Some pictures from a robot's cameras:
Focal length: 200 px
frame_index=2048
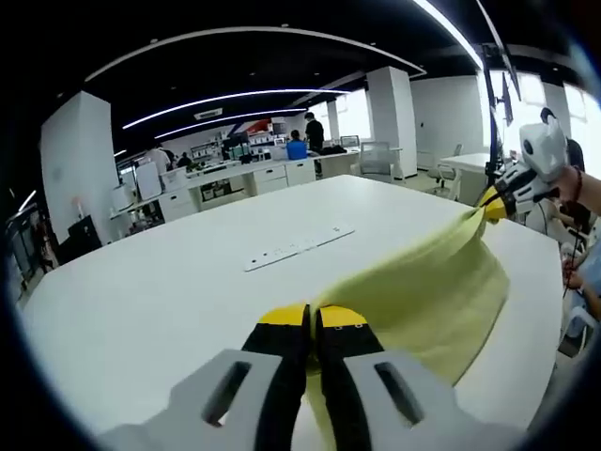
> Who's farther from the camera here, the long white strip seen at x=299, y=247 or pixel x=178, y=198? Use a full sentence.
Given the long white strip seen at x=299, y=247 and pixel x=178, y=198, the farther one from the lens is pixel x=178, y=198.
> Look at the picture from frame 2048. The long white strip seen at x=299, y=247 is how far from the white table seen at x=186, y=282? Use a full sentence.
A string stretched from the white table seen at x=186, y=282 to the long white strip seen at x=299, y=247 would measure 28cm.
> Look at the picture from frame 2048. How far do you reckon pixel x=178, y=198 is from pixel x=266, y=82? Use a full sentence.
The segment joining pixel x=178, y=198 and pixel x=266, y=82 has a length of 383cm.
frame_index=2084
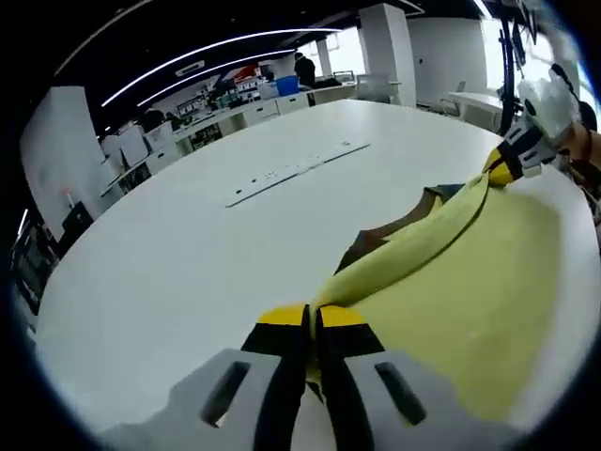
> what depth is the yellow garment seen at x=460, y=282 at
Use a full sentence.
From where the picture was taken, the yellow garment seen at x=460, y=282 is about 12cm away.
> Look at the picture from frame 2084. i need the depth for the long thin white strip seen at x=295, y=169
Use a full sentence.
The depth of the long thin white strip seen at x=295, y=169 is 33cm.
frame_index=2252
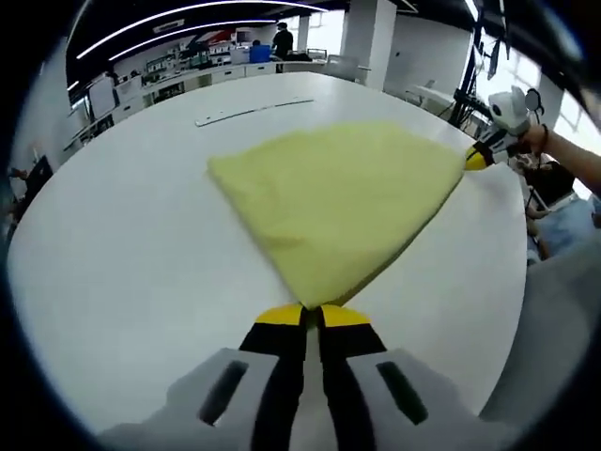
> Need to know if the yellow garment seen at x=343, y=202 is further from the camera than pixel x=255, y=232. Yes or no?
Yes.
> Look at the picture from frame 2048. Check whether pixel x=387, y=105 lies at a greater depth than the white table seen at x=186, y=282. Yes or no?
Yes.
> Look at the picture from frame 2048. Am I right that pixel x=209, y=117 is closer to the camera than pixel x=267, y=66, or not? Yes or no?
No.
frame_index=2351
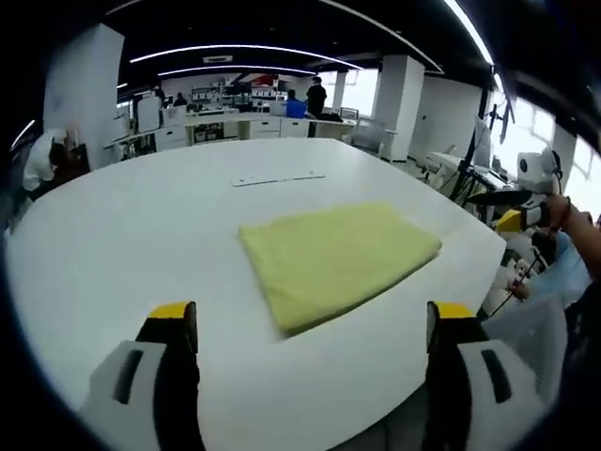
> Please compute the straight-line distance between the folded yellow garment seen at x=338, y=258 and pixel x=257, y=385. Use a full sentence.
The straight-line distance between the folded yellow garment seen at x=338, y=258 and pixel x=257, y=385 is 23cm.
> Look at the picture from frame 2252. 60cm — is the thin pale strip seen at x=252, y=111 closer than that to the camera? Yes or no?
Yes.
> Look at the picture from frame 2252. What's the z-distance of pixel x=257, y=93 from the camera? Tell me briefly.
Pixel x=257, y=93 lies at roughly 49cm from the camera.
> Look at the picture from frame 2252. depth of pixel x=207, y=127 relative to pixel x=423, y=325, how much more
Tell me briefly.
Measured from the camera, pixel x=207, y=127 sits behind pixel x=423, y=325 by 20cm.
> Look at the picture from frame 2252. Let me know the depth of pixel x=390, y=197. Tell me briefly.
The distance between the lens and pixel x=390, y=197 is 20cm.
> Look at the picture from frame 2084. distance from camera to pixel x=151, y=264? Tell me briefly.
The distance from the camera to pixel x=151, y=264 is 22cm.
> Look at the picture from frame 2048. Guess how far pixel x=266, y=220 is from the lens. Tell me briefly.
Looking through the camera, pixel x=266, y=220 is about 65cm away.
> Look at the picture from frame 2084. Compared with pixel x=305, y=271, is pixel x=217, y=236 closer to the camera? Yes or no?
No.
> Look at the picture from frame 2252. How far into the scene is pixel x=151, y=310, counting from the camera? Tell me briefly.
In camera coordinates, pixel x=151, y=310 has a depth of 11cm.
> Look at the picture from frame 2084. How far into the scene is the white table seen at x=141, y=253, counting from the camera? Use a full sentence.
The picture puts the white table seen at x=141, y=253 at a depth of 25cm.
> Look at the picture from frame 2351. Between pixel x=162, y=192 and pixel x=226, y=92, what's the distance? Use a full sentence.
A straight line from pixel x=162, y=192 to pixel x=226, y=92 would be 607cm long.
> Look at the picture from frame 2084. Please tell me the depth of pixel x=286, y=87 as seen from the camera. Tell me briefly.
The distance between the lens and pixel x=286, y=87 is 201cm.
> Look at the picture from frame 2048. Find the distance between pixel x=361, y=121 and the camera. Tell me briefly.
In camera coordinates, pixel x=361, y=121 has a depth of 482cm.
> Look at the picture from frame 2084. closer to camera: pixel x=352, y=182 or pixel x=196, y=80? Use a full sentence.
Looking at pixel x=352, y=182 and pixel x=196, y=80, the camera sits closer to pixel x=352, y=182.
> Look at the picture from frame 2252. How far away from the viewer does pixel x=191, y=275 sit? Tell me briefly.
The range from the camera to pixel x=191, y=275 is 13cm.
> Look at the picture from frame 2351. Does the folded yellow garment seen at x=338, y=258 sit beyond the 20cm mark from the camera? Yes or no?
Yes.
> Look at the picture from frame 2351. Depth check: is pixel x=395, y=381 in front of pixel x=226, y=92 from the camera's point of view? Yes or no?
Yes.
